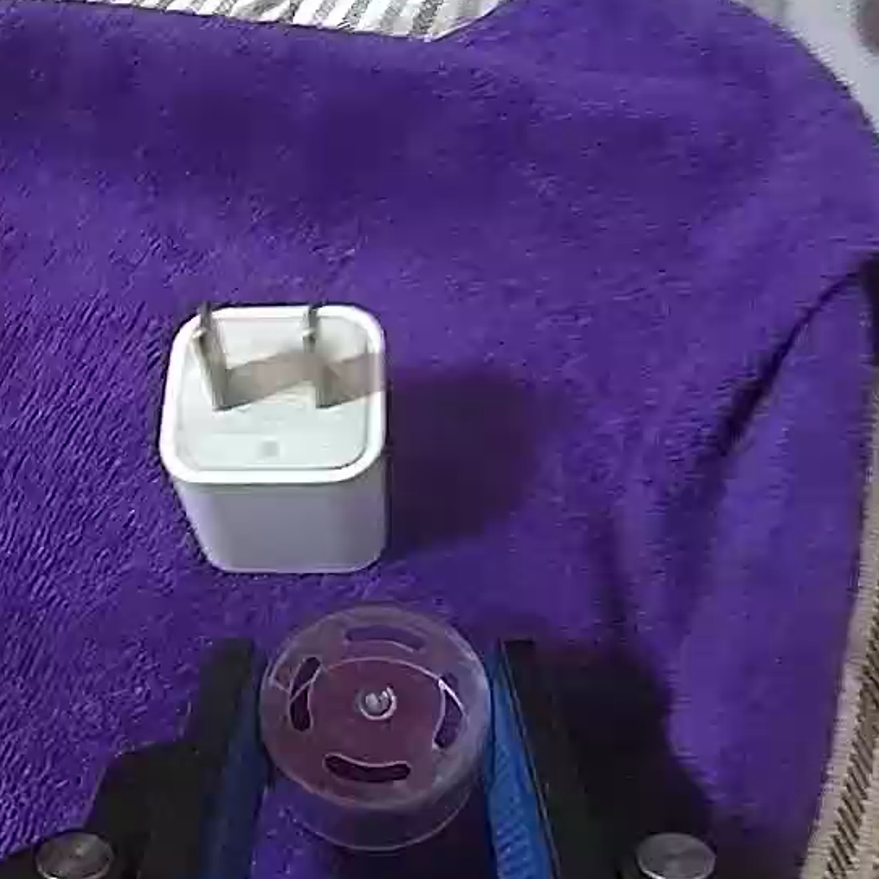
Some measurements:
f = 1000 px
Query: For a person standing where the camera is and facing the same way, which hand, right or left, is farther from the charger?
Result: Right.
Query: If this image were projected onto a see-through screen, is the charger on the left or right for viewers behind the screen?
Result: Right.
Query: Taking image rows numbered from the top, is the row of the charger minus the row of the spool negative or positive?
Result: Negative.
